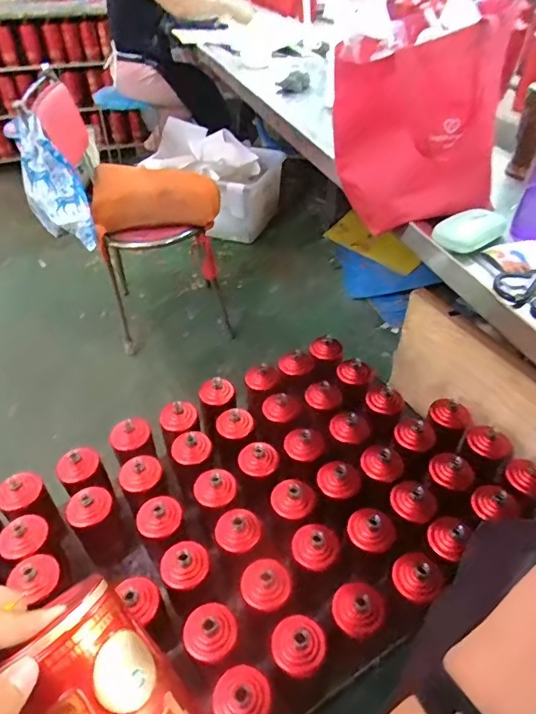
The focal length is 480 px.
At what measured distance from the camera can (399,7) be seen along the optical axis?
1486 mm

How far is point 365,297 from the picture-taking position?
1.94 metres

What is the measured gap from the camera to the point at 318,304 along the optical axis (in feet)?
6.88

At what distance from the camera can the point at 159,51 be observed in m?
2.13

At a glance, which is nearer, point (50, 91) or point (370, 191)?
point (370, 191)

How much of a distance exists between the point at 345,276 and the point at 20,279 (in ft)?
4.14

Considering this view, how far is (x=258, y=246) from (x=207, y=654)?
5.922ft

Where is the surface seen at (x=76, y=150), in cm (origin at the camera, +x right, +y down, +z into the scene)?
(-55.6, -59.9, 139.9)

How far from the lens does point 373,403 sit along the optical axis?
109.9 centimetres

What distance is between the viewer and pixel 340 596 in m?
0.78

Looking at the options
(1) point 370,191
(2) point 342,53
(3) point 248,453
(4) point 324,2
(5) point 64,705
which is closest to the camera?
(5) point 64,705

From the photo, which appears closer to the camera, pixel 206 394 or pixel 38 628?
pixel 38 628

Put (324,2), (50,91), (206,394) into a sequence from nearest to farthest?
(206,394) < (50,91) < (324,2)

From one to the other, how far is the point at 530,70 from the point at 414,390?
800mm

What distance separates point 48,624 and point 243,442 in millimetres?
851

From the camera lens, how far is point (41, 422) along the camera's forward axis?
129.6 centimetres

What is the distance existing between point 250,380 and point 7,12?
83.02 inches

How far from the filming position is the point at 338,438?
1.03 metres

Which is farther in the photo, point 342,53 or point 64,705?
point 342,53

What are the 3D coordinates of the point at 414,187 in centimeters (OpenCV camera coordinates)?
(22.5, -26.1, 74.2)

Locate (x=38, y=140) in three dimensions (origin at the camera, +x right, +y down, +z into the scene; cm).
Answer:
(-49.6, -46.9, 104.4)

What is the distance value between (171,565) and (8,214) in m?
1.92

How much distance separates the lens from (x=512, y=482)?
3.127 ft
